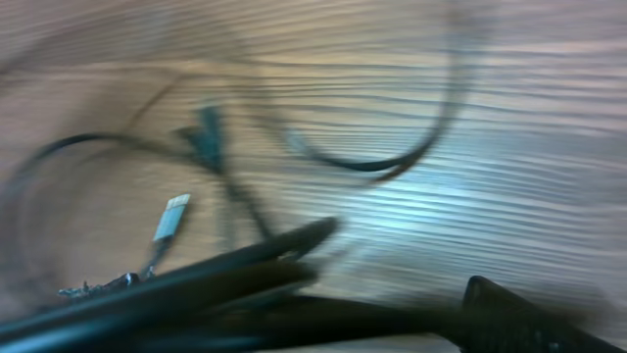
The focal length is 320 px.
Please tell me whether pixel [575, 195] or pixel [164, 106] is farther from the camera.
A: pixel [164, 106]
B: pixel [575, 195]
A
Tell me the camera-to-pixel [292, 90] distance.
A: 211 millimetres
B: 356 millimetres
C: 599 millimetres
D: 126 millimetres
A
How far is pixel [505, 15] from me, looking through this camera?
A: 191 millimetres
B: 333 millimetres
A
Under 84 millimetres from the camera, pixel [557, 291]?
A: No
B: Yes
A
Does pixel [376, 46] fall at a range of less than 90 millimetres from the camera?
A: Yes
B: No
B
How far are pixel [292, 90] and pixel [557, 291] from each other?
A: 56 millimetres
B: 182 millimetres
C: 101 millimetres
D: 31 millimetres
B
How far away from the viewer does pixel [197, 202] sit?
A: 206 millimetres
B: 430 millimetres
A
